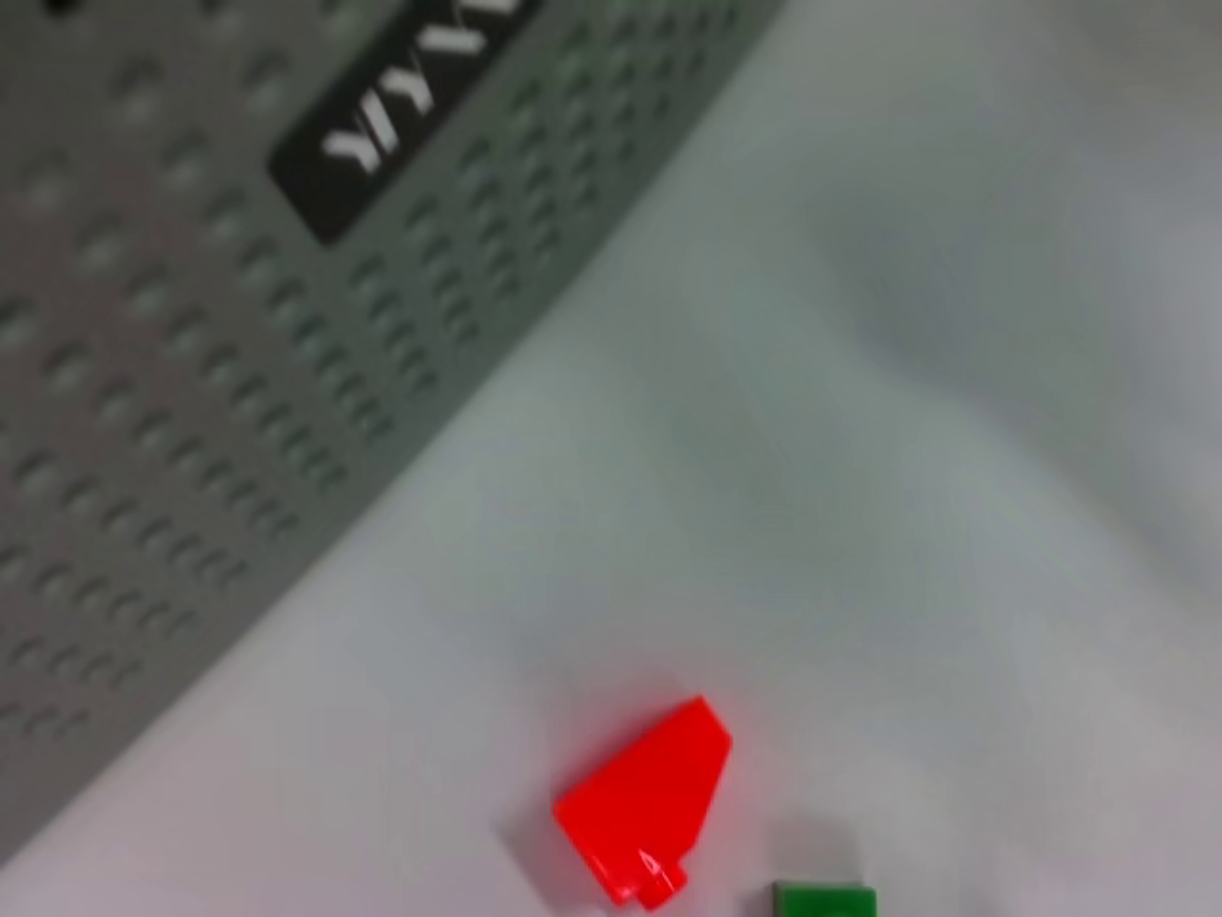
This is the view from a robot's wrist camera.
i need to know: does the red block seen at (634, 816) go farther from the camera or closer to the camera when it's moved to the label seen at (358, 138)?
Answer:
Closer.
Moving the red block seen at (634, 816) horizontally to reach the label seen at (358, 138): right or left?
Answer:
Left.
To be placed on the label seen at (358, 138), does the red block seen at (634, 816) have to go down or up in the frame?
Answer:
Up.
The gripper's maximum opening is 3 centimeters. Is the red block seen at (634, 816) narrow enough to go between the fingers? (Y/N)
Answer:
Y.
